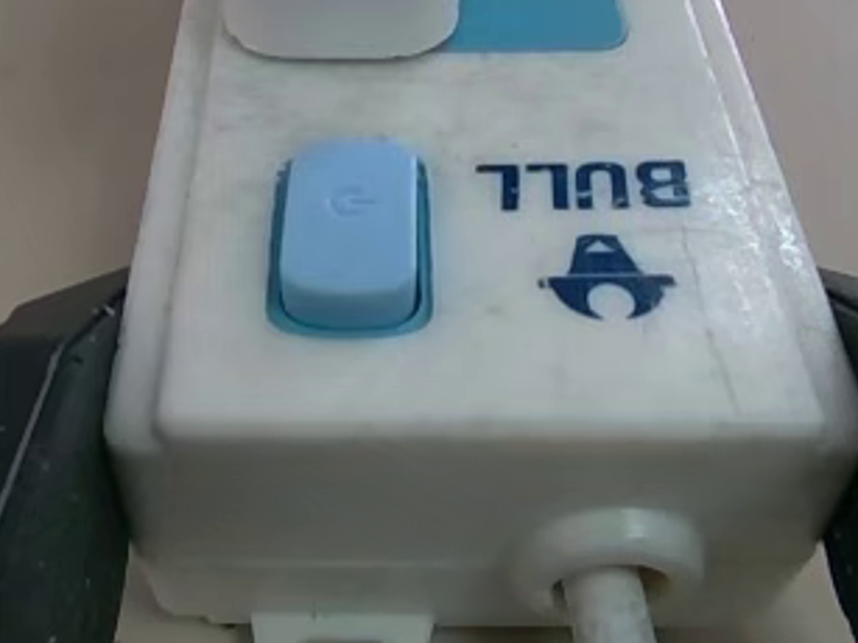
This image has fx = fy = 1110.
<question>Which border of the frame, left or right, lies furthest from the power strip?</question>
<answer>left</answer>
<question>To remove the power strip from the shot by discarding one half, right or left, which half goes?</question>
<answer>right</answer>
